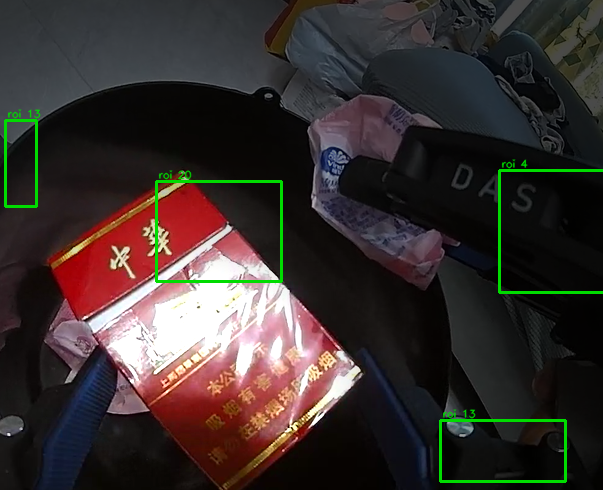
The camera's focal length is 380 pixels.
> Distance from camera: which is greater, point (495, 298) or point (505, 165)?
point (495, 298)
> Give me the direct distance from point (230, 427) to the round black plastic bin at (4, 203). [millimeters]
approx. 115 millimetres
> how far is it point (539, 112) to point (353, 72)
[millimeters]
approx. 583 millimetres
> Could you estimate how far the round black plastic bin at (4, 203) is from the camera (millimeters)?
approx. 110 millimetres
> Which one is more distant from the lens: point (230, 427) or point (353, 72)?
point (353, 72)
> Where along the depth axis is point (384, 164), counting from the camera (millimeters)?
approx. 142 millimetres
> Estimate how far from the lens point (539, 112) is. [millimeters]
approx. 890 millimetres
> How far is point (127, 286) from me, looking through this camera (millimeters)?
approx. 102 millimetres
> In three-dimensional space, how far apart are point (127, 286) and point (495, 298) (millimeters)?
approx. 634 millimetres
